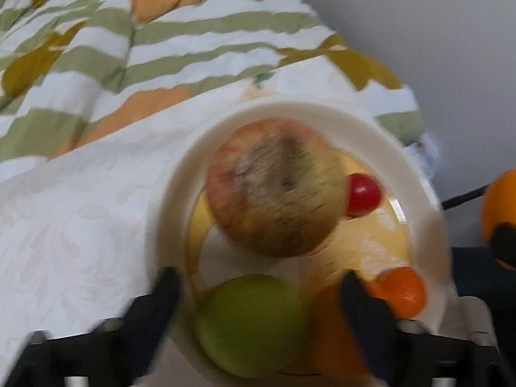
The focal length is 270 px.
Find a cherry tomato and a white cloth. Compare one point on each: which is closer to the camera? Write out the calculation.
Cherry tomato: pixel (363, 194), depth: about 16.7 cm
White cloth: pixel (43, 249), depth: about 13.1 cm
Comparison: 13.1 < 16.7
Answer: white cloth
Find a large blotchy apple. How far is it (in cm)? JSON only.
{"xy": [276, 187], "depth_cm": 11.4}
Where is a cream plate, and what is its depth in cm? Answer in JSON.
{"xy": [417, 179], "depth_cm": 18.2}
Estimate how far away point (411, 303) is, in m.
0.139
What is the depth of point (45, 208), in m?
0.140
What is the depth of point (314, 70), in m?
0.230
